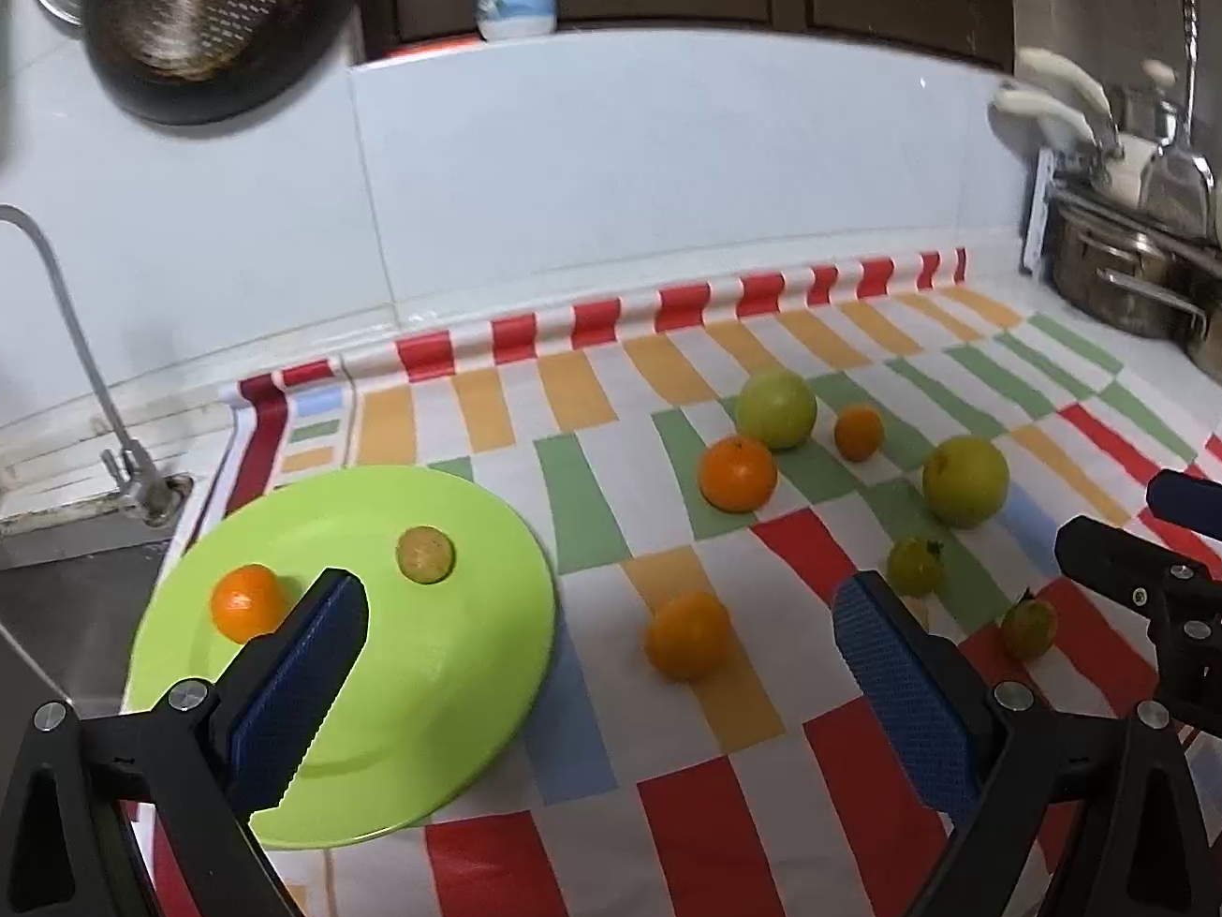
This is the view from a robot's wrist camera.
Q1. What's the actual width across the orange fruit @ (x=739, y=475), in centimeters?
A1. 4.2

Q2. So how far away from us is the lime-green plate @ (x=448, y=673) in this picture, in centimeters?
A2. 21.7

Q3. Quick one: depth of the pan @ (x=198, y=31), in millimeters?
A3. 237

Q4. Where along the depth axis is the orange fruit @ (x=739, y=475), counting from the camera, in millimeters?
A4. 283

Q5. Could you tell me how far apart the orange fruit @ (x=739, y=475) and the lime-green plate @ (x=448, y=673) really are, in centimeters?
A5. 16.8

